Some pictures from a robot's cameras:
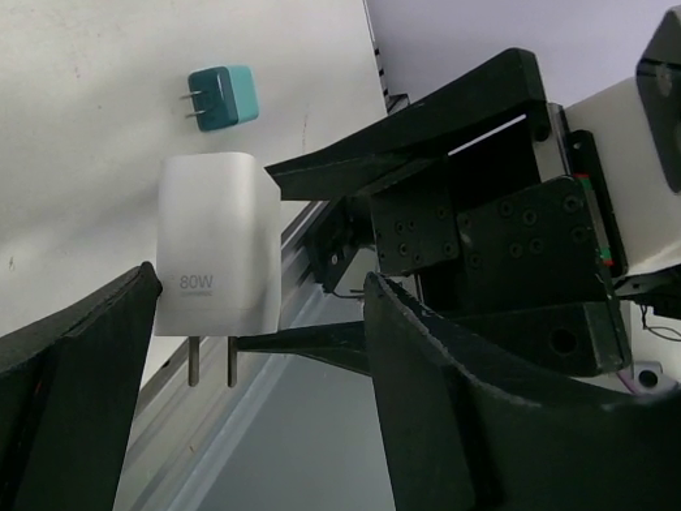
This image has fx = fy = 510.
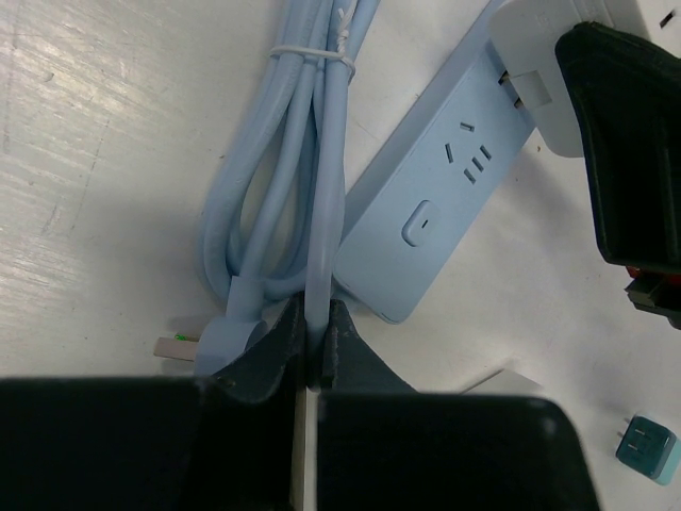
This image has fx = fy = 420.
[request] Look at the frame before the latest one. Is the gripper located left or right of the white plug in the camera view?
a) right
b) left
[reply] a) right
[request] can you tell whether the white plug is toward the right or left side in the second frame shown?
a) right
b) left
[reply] a) right
